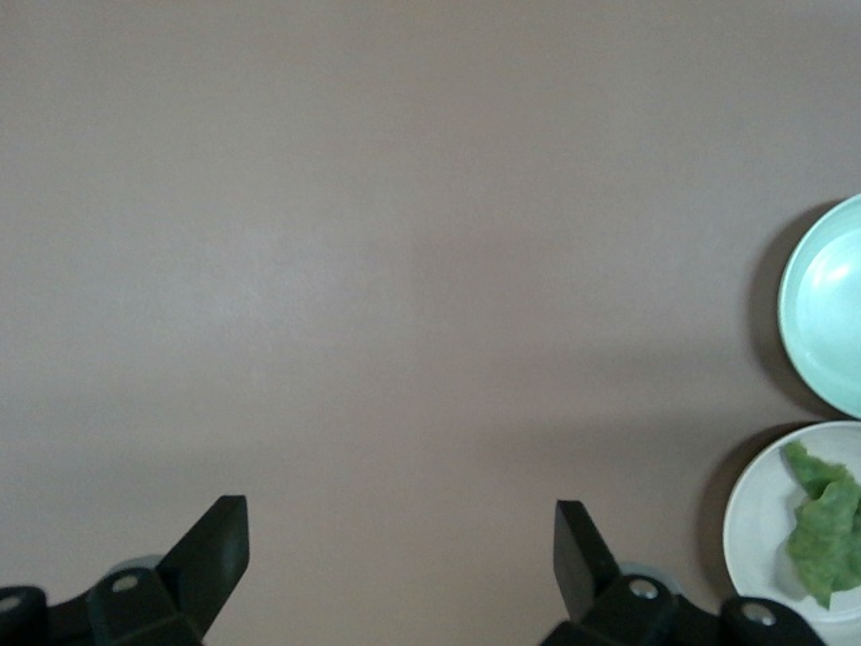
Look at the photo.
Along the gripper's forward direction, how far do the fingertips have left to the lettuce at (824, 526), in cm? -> Roughly 25.7 centimeters.
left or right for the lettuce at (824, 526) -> For the lettuce at (824, 526), it's right.
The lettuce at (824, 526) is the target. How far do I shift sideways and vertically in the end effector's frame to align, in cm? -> You'd move 33.4 centimeters to the right and 12.5 centimeters down.
